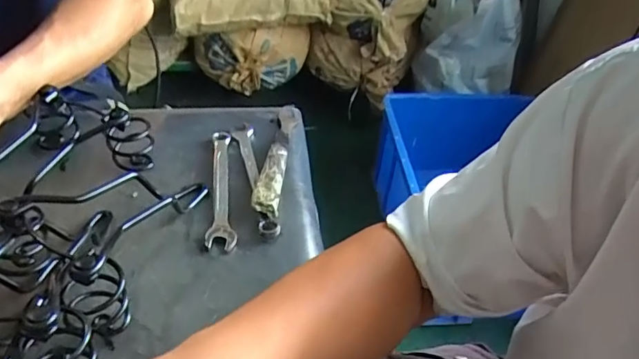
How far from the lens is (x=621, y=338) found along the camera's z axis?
313 mm

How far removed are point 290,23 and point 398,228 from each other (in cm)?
130.4

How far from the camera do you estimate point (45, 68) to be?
19.22 inches

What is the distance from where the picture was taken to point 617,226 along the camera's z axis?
0.924ft

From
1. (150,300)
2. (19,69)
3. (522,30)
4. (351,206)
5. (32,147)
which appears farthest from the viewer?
(351,206)

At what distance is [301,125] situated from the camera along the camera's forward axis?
59.4 cm

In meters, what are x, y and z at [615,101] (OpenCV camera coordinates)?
(0.165, -0.043, 0.284)

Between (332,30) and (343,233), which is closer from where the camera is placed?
(332,30)

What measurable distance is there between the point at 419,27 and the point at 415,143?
39.1cm

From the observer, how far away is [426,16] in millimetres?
1540

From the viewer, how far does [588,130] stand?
29.4 cm

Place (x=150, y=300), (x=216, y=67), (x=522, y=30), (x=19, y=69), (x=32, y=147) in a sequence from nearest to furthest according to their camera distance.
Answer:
(x=150, y=300), (x=19, y=69), (x=32, y=147), (x=522, y=30), (x=216, y=67)

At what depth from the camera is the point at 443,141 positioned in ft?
4.825

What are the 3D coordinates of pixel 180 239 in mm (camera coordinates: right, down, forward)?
(-125, 54, 456)

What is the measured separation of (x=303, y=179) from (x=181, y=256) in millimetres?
150

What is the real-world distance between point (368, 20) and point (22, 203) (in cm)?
124.3

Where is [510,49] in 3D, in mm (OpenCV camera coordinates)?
(537, -366, 1433)

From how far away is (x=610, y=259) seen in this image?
29.2 centimetres

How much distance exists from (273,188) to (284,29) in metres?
1.209

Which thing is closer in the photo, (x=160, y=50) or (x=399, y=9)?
(x=399, y=9)

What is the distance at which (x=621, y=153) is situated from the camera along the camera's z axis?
0.914 feet

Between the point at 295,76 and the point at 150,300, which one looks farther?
the point at 295,76

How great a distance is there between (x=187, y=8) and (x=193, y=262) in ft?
3.578
